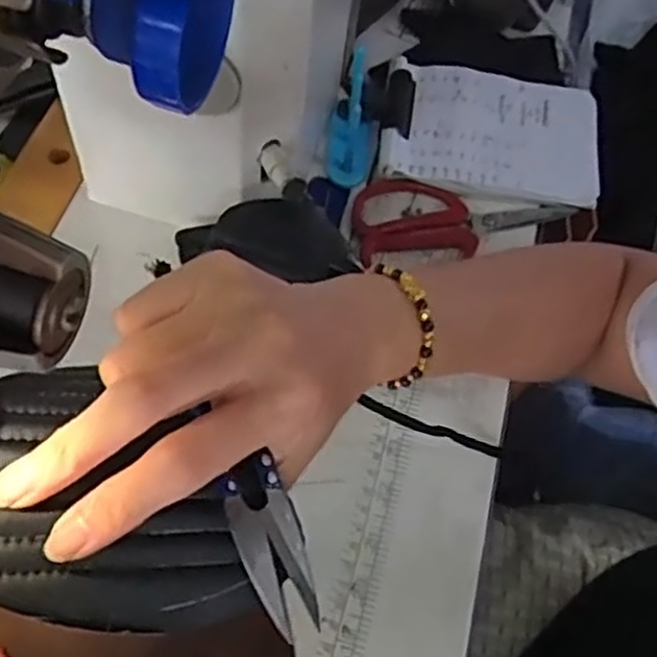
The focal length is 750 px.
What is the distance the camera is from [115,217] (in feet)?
1.57

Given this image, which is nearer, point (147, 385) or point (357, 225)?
point (147, 385)

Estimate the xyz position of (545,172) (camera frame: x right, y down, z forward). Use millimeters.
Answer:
(140, -101, 484)

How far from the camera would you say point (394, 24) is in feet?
1.89

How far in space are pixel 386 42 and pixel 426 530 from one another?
36.9 centimetres

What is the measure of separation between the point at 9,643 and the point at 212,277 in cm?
11.9

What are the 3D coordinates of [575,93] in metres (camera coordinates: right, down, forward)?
(0.170, -0.162, 0.515)

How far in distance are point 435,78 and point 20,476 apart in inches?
16.06

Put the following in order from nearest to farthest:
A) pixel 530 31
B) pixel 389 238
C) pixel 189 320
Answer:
pixel 189 320 → pixel 389 238 → pixel 530 31

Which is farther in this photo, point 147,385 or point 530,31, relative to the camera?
point 530,31

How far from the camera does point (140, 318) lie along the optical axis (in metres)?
0.24

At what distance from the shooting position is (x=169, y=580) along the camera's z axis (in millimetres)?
232

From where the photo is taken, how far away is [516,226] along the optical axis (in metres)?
0.48

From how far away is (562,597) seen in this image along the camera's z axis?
53.3cm

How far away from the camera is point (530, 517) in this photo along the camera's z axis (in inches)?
23.50

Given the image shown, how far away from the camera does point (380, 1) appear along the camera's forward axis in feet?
1.87

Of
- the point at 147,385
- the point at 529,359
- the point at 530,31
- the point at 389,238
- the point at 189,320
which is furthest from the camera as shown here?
the point at 530,31

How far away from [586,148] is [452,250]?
113mm

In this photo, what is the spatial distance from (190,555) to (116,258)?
0.908ft

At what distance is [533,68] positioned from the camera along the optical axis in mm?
551

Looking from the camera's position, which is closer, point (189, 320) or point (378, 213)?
point (189, 320)

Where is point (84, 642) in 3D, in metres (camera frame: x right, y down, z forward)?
(-0.069, 0.089, 0.217)

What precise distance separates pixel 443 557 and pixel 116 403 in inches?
9.24
